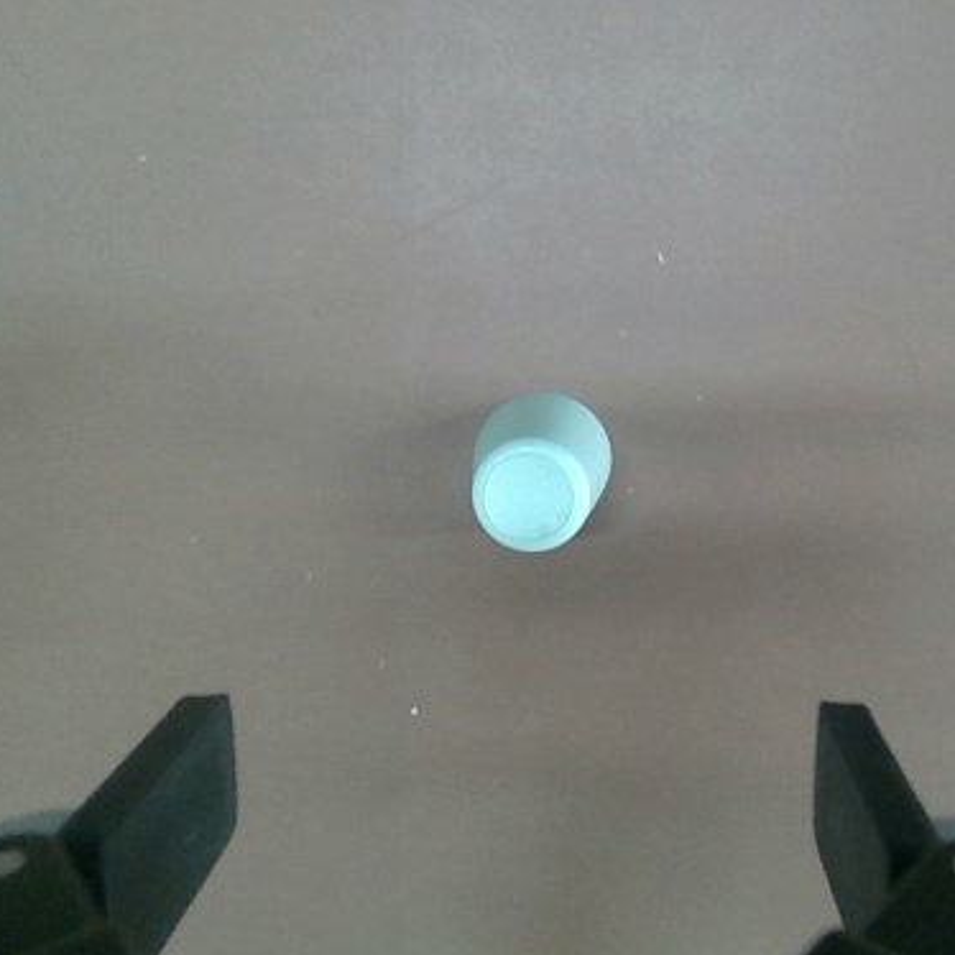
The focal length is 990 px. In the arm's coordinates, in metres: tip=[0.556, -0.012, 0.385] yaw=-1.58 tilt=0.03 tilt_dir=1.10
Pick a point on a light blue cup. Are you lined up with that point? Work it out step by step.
Light blue cup: at (540, 445)
Where the gripper would land: (593, 402)
Error right in the picture ~ -0.023 m
Error up in the picture ~ -0.008 m
Picture right, in the arm's axes = (cos(yaw), sin(yaw)) = (cos(-1.58), sin(-1.58)) = (-0.009, -1.000)
Picture up, in the arm's axes = (-sin(yaw), cos(yaw)) = (1.000, -0.009)
Move = error right * picture right + error up * picture up = -0.023 * (-0.009, -1.000) + (-0.008) * (1.000, -0.009) = (-0.008, 0.023) m
Target = tip + move = (0.556, -0.012) + (-0.008, 0.023) = (0.548, 0.011) m
Length of the move = sqrt((-0.008)**2 + 0.023**2) = 0.024 m
Lined up (within 0.02 m)? 0.024 >= 0.02, so no
